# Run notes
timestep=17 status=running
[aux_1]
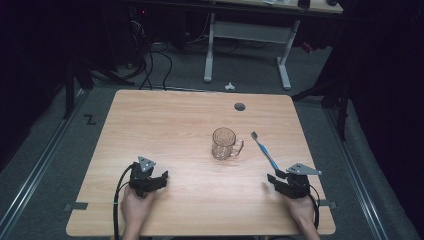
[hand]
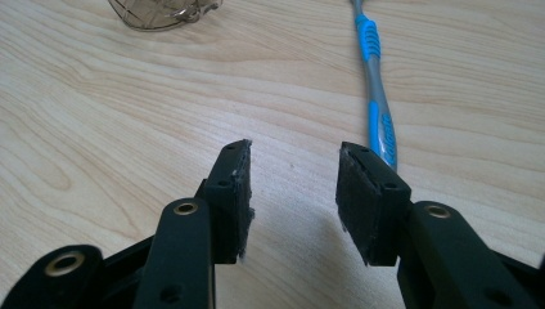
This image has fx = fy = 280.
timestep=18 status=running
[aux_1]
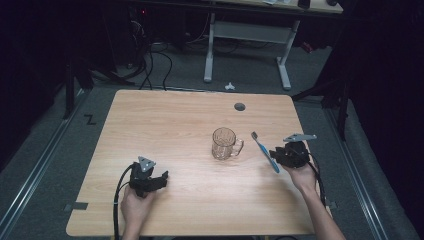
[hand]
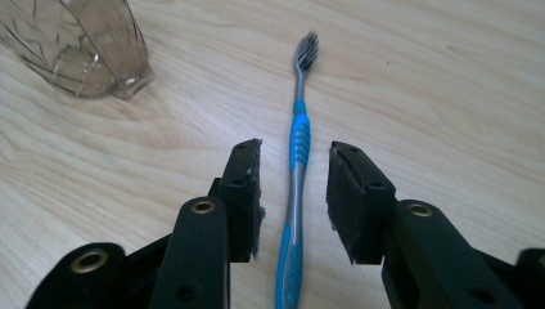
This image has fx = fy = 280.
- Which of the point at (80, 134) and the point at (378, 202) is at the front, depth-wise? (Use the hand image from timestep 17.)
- The point at (378, 202).
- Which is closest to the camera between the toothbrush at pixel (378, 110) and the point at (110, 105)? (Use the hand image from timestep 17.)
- The toothbrush at pixel (378, 110).
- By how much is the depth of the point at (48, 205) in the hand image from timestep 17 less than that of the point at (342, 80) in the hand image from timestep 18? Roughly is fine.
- 7 centimeters.
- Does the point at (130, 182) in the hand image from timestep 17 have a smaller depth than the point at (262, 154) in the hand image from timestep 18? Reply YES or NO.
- YES.
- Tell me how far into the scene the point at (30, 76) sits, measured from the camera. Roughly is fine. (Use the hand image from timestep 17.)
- 18 centimeters.
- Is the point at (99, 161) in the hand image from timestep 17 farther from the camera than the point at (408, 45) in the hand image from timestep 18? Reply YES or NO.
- NO.
